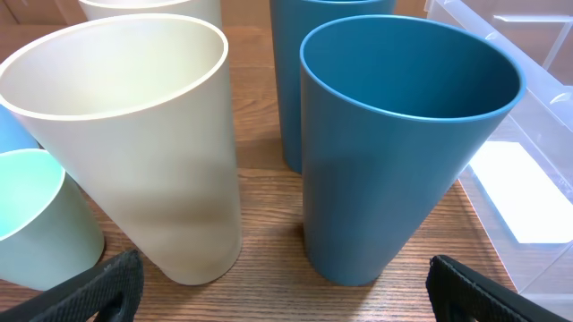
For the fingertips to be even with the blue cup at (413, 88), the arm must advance 9.9 cm.
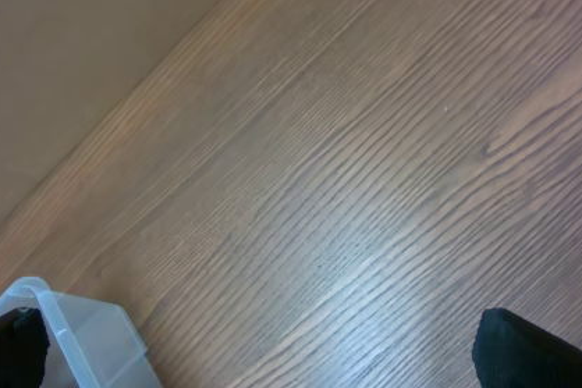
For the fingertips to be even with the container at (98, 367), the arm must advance 20.7 cm.
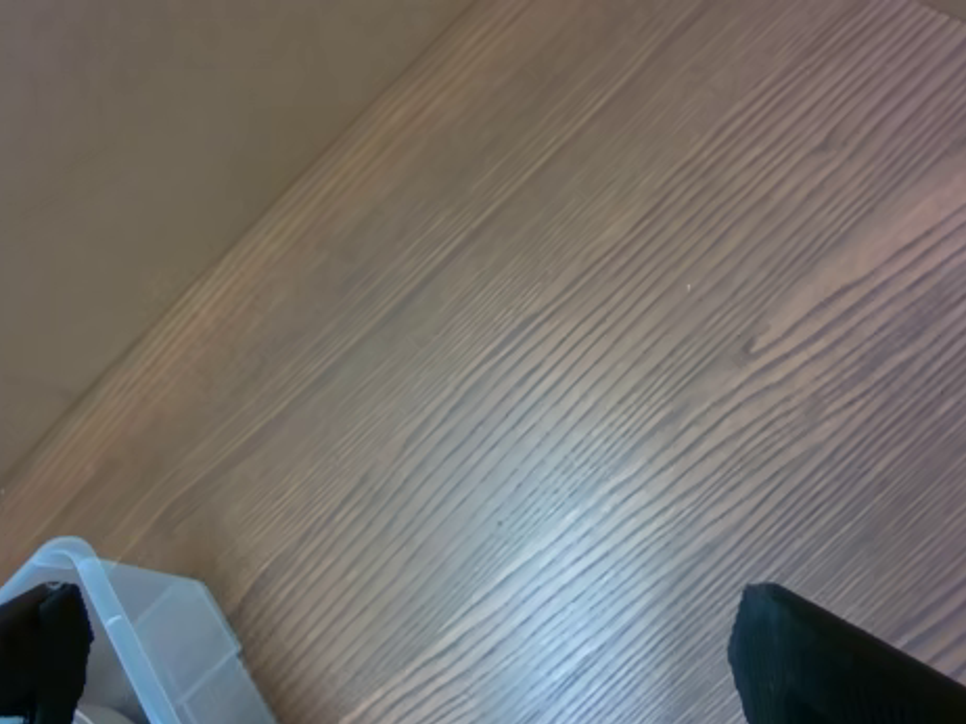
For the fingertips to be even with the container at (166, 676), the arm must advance 20.5 cm.
